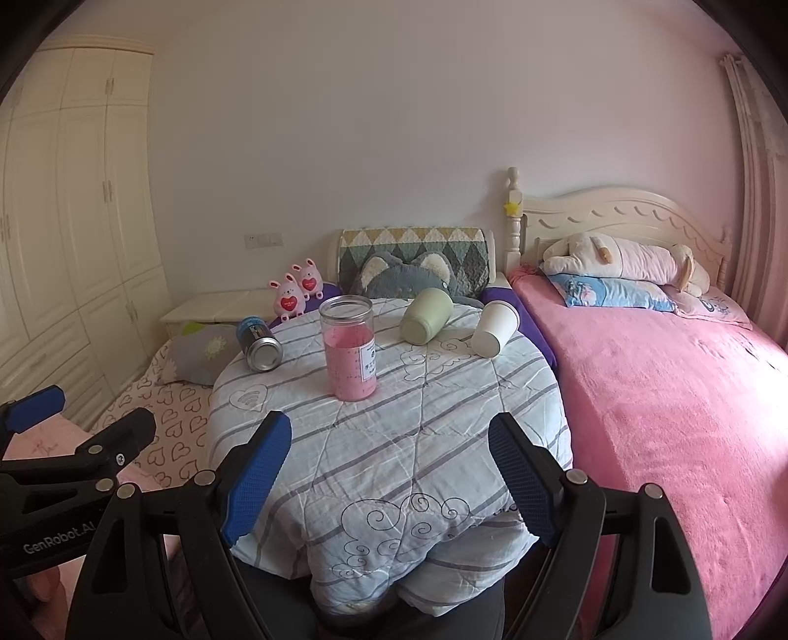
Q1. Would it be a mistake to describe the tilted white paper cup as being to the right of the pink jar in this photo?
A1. no

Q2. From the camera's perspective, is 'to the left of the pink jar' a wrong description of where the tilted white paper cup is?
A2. yes

